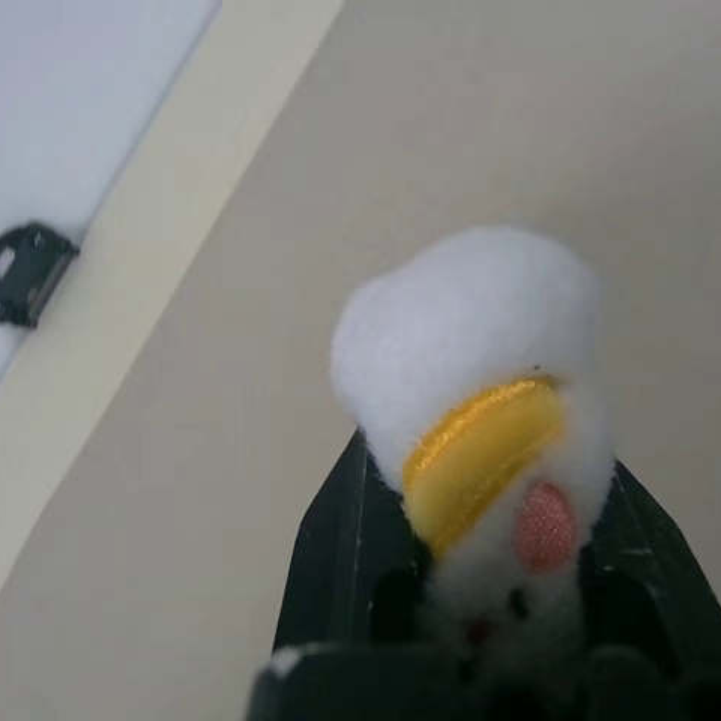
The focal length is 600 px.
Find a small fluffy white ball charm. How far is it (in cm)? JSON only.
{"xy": [463, 368], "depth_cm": 6.3}
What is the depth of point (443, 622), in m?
0.064
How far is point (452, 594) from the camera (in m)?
0.063
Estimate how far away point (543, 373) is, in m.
0.065
